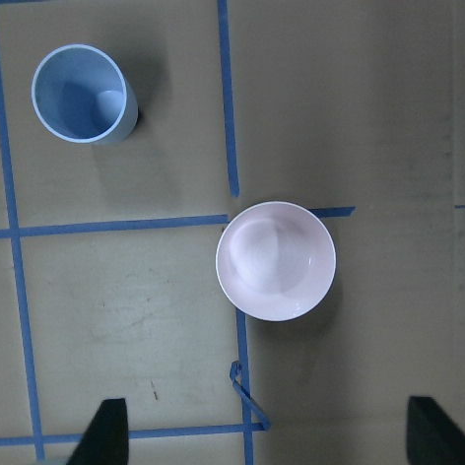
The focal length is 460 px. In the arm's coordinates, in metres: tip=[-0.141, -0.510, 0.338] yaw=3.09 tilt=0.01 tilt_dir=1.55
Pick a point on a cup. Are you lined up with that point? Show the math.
Cup: at (84, 98)
Going straight down, the gripper lands at: (245, 256)
Gap right in the picture ≈ -0.164 m
Gap up in the picture ≈ 0.167 m
Picture right, in the arm's axes = (cos(yaw), sin(yaw)) = (cos(3.09), sin(3.09)) = (-0.999, 0.052)
Picture up, in the arm's axes = (-sin(yaw), cos(yaw)) = (-0.052, -0.999)
Move = gap right · picture right + gap up · picture up = -0.164 · (-0.999, 0.052) + 0.167 · (-0.052, -0.999) = (0.155, -0.175) m
New position = tip + move = (-0.141, -0.510) + (0.155, -0.175) = (0.014, -0.685) m
Distance to move = √(0.155² + (-0.175)²) = 0.234 m
Lined up (within 0.02 m)? 0.234 ≥ 0.02, so no
